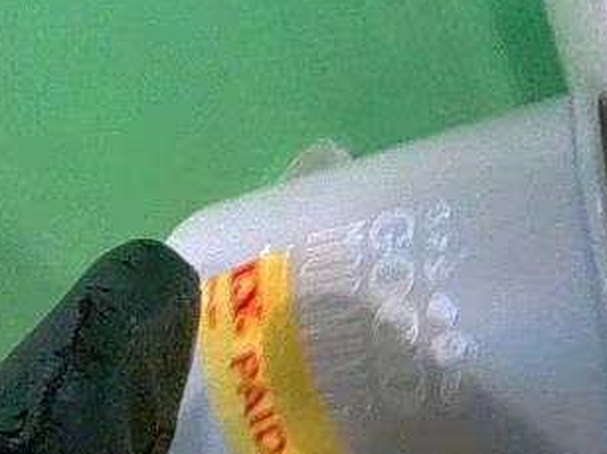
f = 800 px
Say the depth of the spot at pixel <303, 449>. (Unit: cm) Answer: Approximately 10.6 cm
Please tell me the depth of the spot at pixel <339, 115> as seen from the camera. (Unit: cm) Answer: Approximately 25.0 cm
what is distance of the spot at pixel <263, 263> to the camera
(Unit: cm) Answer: Approximately 11.4 cm
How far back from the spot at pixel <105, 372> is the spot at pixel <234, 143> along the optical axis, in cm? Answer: Approximately 17.8 cm
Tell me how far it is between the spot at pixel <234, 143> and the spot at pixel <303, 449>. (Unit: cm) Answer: Approximately 15.8 cm
